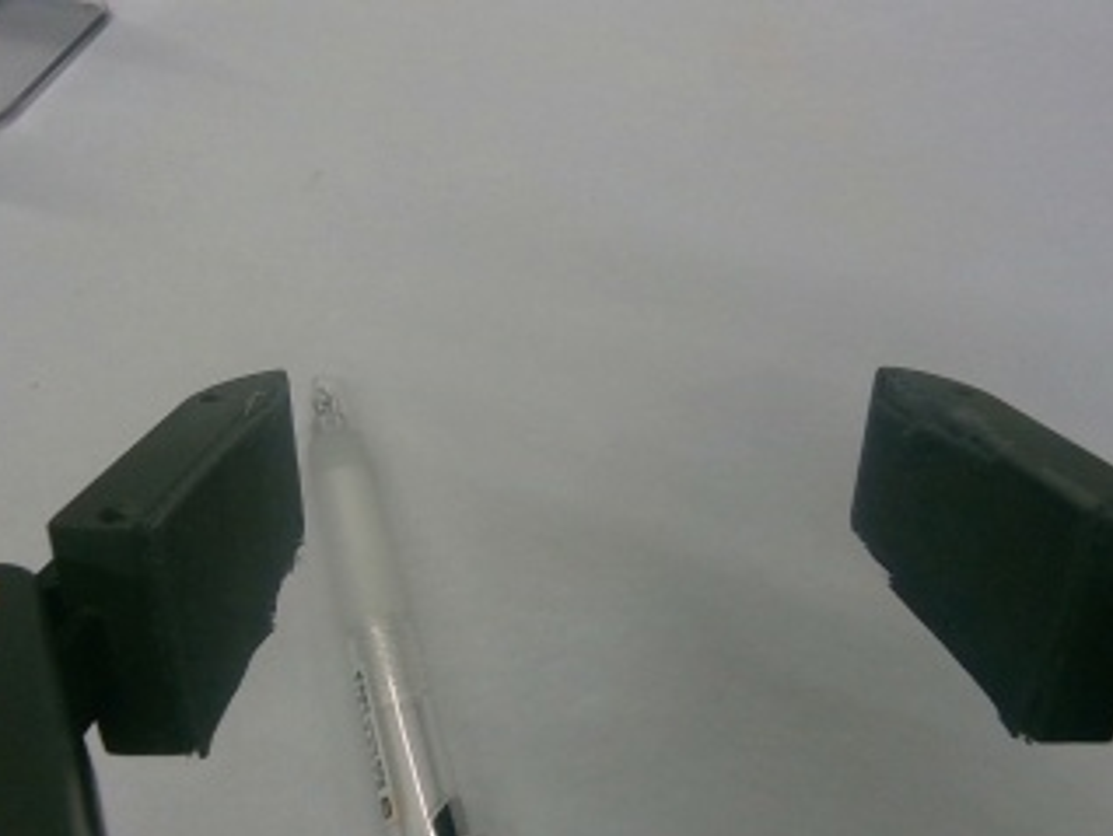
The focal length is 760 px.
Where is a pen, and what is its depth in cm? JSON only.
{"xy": [393, 715], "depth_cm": 12.2}
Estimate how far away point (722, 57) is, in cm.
20.3
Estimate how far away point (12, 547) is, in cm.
14.9
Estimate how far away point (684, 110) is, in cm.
19.5
